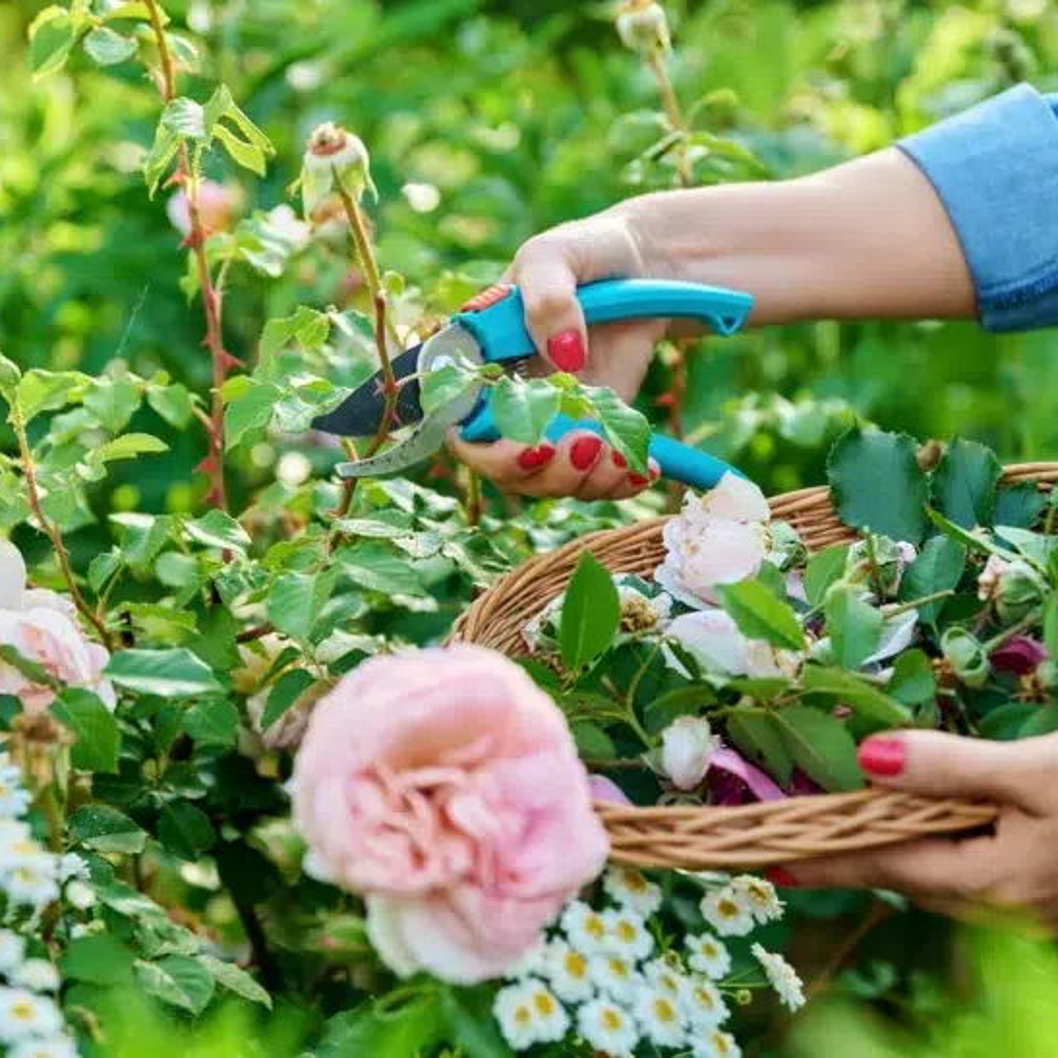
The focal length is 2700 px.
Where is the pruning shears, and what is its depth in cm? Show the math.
Pixel: (511, 352)
Edges: (314, 422), (747, 314)
Size in pixels = sqrt((747 - 314)**2 + (422 - 314)**2) = 446 px
True size ~ 19.1 cm
Distance from the camera = focal length * true size / size in pixels = 2700 * 19.1 / 446 = 115.6 cm
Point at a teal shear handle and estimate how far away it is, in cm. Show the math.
Pixel: (612, 306)
Edges: (453, 322), (732, 333)
Size in pixels = sqrt((732 - 453)**2 + (333 - 322)**2) = 279 px
True size ~ 12.2 cm
Distance from the camera = focal length * true size / size in pixels = 2700 * 12.2 / 279 = 118.1 cm
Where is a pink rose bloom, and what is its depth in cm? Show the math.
Pixel: (447, 809)
Edges: (382, 658), (513, 964)
Size in pixels = sqrt((513 - 382)**2 + (964 - 658)**2) = 333 px
True size ~ 11.1 cm
Distance from the camera = focal length * true size / size in pixels = 2700 * 11.1 / 333 = 90.0 cm
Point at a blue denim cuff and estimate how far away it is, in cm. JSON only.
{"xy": [1018, 211], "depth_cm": 127.0}
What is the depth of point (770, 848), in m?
0.941
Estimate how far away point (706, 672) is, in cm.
102.2
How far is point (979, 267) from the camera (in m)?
1.280
